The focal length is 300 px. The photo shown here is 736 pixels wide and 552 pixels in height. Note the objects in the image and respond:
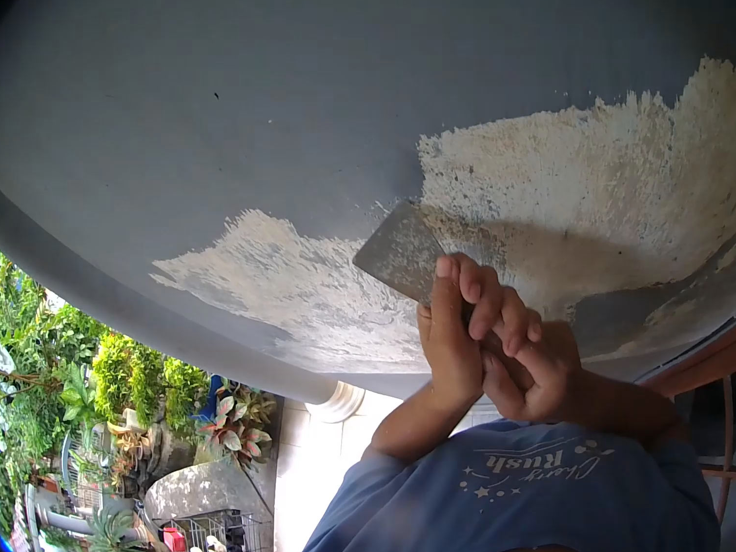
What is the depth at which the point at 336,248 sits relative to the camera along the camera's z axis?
270mm

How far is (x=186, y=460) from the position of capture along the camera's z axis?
7.833ft

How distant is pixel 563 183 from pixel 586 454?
23.6 cm

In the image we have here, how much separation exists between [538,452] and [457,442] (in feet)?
0.316

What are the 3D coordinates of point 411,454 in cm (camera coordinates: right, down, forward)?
(4.8, 20.4, 29.8)

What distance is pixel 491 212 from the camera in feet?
0.673

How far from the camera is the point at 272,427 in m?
1.928

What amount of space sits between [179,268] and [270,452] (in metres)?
1.955

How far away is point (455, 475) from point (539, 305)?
0.225 meters

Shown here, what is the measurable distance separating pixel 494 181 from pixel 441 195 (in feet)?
0.126

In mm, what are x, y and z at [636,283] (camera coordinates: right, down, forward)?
(319, 7, 250)

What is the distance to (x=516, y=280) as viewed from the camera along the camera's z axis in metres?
0.288

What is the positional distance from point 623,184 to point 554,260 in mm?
112

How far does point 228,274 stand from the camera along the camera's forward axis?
34.1 centimetres

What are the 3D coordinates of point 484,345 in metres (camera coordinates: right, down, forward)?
(0.081, 0.049, 0.195)

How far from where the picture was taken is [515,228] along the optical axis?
0.217m

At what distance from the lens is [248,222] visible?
245 mm

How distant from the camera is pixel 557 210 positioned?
19.0cm
